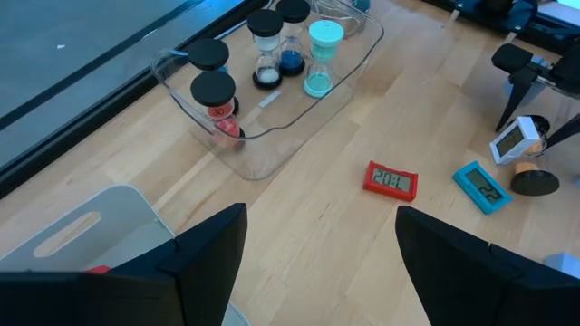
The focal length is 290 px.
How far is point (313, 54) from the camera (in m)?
0.386
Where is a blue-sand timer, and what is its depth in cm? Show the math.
Location: (324, 31)
Edges: (320, 97), (327, 20)
Size in pixels = √((327 − 320)² + (97 − 20)²) = 77 px
Real size ≈ 10.5 cm
Distance from the camera = focal length × real size / size in pixels = 290 × 10.5 / 77 = 39.5 cm
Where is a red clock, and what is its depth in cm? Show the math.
Location: (391, 182)
Edges: (366, 174), (416, 188)
Size in pixels = √((416 − 366)² + (188 − 174)²) = 52 px
Real size ≈ 6.2 cm
Distance from the camera = focal length × real size / size in pixels = 290 × 6.2 / 52 = 34.6 cm
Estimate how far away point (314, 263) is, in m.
0.321
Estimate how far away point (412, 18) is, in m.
0.561
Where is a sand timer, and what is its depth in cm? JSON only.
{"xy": [293, 52], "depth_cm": 44.8}
